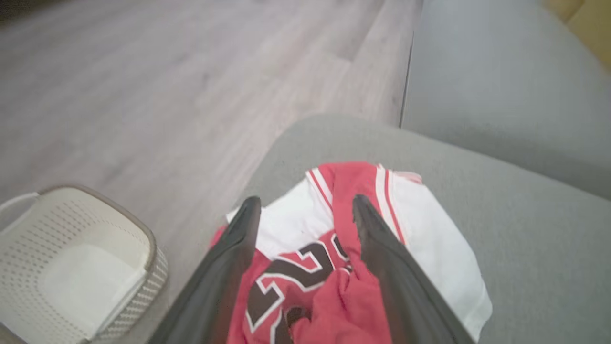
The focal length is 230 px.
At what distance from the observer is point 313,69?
3.398 feet

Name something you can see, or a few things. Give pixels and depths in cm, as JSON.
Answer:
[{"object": "wooden floor", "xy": [167, 95], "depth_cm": 86.9}]

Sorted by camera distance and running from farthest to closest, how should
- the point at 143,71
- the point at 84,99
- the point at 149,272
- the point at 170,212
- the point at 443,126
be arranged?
the point at 143,71
the point at 84,99
the point at 170,212
the point at 443,126
the point at 149,272

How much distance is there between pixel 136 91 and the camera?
33.94 inches

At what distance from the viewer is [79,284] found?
17.81 inches

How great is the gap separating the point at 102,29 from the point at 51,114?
559 mm

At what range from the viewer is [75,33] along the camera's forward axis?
3.345 feet

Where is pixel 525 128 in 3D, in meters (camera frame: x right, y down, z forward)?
(0.408, -0.067, 0.414)

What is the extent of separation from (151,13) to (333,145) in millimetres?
1427

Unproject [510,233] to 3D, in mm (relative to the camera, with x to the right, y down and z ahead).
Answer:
(219, 73, 239)

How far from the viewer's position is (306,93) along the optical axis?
3.064 feet

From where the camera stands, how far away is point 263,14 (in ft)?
4.214

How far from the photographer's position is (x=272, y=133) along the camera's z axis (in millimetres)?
802

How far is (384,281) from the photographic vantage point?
71 millimetres

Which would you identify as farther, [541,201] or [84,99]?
[84,99]

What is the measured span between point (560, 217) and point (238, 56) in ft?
3.677

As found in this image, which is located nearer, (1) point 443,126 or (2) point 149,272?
(2) point 149,272

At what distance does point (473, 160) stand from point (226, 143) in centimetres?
67.2
